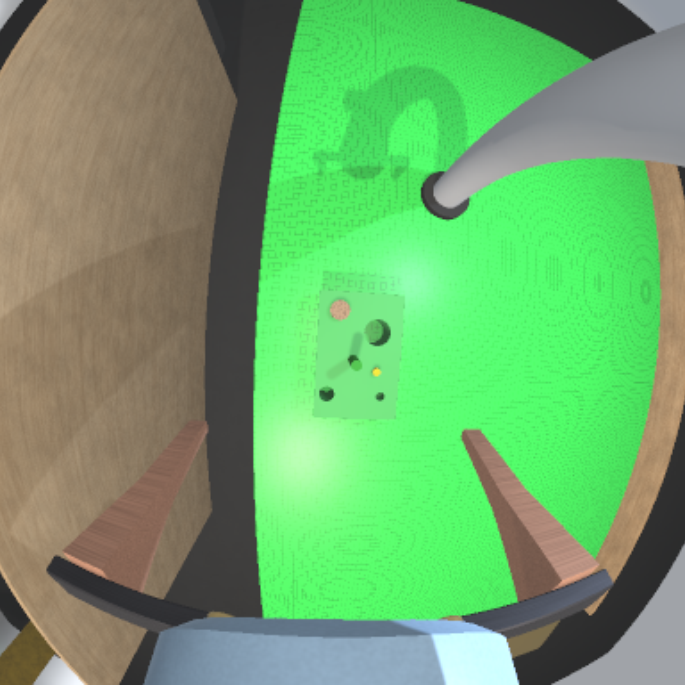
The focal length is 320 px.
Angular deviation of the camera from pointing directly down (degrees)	6 degrees
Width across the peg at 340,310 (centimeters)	2.9 cm
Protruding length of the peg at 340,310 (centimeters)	0.8 cm
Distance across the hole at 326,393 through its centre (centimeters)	2.3 cm
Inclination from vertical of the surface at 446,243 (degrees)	90 degrees
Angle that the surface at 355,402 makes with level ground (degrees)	0 degrees
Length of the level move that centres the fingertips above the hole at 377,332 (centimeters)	7.6 cm
